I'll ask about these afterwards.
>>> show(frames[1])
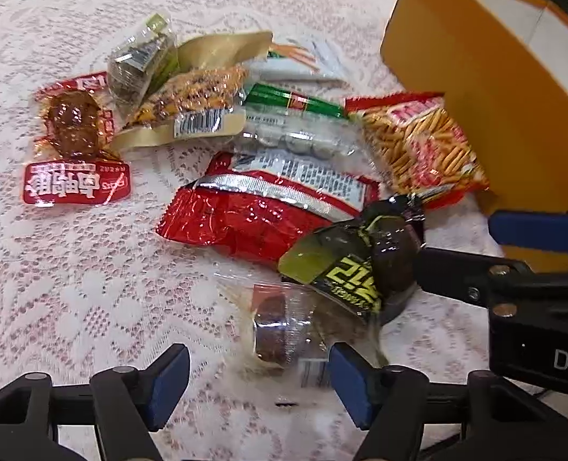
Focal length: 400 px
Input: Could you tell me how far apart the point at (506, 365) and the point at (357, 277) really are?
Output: 96 millimetres
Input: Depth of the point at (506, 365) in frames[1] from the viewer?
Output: 95 millimetres
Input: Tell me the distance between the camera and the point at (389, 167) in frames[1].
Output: 270 millimetres
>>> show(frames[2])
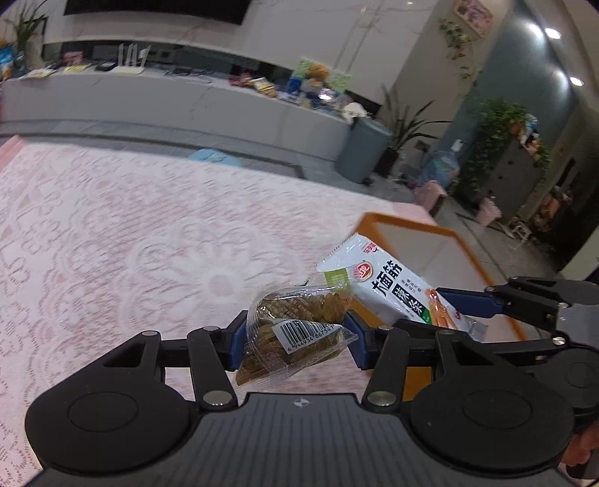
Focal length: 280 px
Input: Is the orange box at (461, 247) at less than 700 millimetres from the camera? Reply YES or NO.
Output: YES
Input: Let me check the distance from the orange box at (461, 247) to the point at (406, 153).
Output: 2159 millimetres
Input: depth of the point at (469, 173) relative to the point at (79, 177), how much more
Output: 2058 millimetres
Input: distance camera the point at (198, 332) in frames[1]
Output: 198 millimetres
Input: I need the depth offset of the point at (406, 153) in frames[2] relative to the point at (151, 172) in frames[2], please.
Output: 1857 millimetres
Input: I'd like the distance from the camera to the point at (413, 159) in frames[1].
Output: 250 millimetres
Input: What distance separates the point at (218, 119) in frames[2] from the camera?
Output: 1487 millimetres
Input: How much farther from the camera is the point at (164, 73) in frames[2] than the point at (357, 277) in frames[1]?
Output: 1070 millimetres
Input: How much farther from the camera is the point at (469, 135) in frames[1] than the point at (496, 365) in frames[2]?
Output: 220 millimetres
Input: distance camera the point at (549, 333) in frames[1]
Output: 83 millimetres
